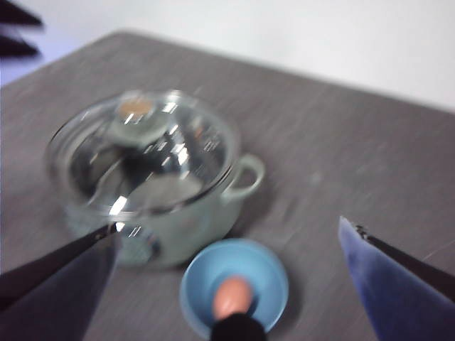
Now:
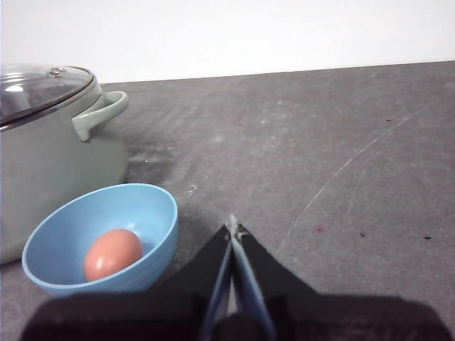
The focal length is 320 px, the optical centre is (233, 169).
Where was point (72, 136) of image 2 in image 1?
[218, 204]
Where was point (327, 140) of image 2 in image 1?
[416, 217]
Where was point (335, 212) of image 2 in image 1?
hidden
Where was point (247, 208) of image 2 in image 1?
[332, 276]
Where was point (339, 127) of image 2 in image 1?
[431, 204]
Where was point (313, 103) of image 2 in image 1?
[413, 158]
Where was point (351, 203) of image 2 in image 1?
hidden
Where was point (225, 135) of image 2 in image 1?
[323, 175]
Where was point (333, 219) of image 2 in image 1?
hidden
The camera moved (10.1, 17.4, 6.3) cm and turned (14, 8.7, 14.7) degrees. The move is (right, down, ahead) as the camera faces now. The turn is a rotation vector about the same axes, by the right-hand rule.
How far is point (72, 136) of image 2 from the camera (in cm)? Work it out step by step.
Same point in image 1: (218, 204)
Lens distortion: small
With the camera's turn undone = (218, 204) rotated by (-14, -8.7, -14.7) degrees = (187, 297)
Disparity in y = 297 − 136 = 161 px
Pixels from centre = 297 − 169 = 128 px
Depth = (focal length × move down − pixels from centre × move ahead) ÷ disparity = (320 × 17.4 − 128 × 6.3) ÷ 161 = (5568 − 806.4) ÷ 161 = 4761.6 ÷ 161 = 29.6 cm
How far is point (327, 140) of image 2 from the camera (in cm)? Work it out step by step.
Same point in image 1: (416, 217)
Lens distortion: small
With the camera's turn undone = (416, 217) rotated by (-14, -8.7, -14.7) degrees = (379, 252)
Disparity in y = 252 − 140 = 112 px
Pixels from centre = 252 − 169 = 83 px
Depth = (focal length × move down − pixels from centre × move ahead) ÷ disparity = (320 × 17.4 − 83 × 6.3) ÷ 112 = (5568 − 522.9) ÷ 112 = 5045.1 ÷ 112 = 45.0 cm
